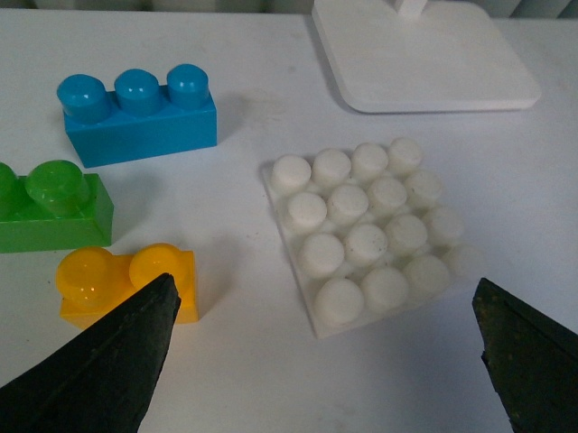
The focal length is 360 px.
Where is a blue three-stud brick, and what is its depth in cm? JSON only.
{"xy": [136, 113], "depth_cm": 23.3}
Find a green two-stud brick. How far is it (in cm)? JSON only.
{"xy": [55, 207], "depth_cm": 18.5}
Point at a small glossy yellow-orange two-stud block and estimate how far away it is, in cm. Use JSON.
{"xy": [127, 285], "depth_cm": 17.8}
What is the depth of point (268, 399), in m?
0.203
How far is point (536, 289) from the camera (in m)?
0.272
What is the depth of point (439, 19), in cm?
40.0
